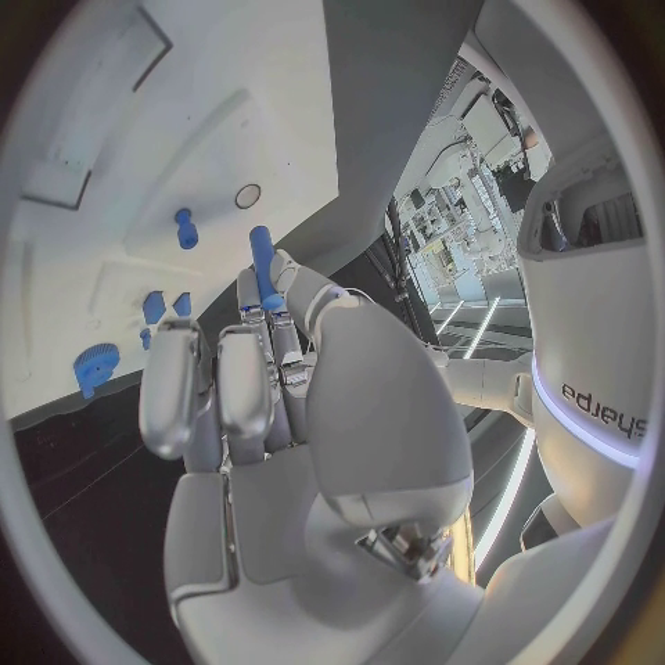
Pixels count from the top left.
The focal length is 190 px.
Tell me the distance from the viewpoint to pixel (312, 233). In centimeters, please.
approx. 27.0 cm

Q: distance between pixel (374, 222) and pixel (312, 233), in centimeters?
approx. 22.3 cm

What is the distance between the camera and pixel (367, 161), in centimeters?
approx. 18.4 cm

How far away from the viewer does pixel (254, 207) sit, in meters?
approx. 0.140 m

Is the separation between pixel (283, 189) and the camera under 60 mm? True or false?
false

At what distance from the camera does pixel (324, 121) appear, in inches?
approx. 4.2 in

